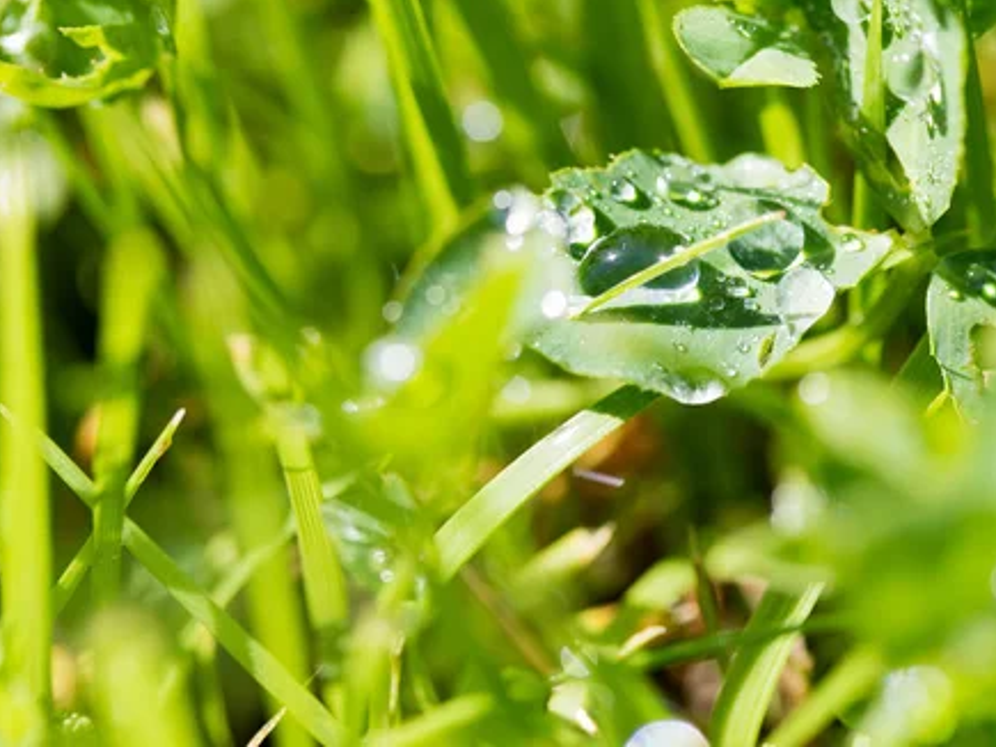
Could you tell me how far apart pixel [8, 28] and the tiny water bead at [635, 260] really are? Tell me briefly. Somewhere around 0.03 m.
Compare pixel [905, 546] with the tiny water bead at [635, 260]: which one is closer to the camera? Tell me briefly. Pixel [905, 546], by the look of it.
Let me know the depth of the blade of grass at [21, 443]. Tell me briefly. Close to 0.09 m.
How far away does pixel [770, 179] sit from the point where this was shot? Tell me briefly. I'd say 0.10 m.
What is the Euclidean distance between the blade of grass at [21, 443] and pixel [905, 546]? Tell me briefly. Best guess: 0.04 m.
